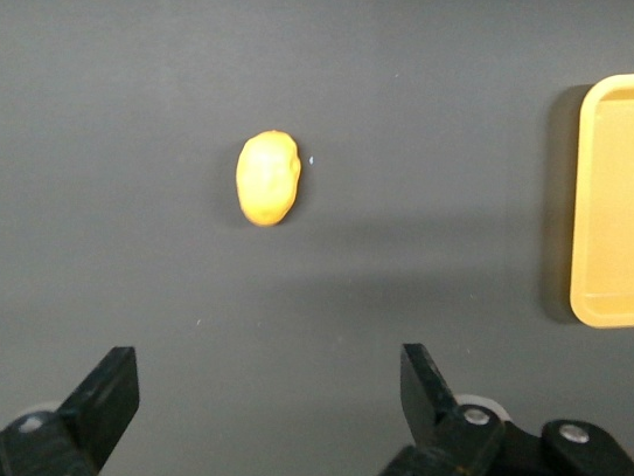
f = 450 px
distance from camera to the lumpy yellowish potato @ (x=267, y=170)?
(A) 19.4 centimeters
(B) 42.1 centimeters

B

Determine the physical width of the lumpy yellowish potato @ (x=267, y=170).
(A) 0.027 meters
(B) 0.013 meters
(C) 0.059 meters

C

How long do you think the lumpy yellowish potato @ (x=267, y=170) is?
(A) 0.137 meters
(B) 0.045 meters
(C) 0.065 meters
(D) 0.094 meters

D

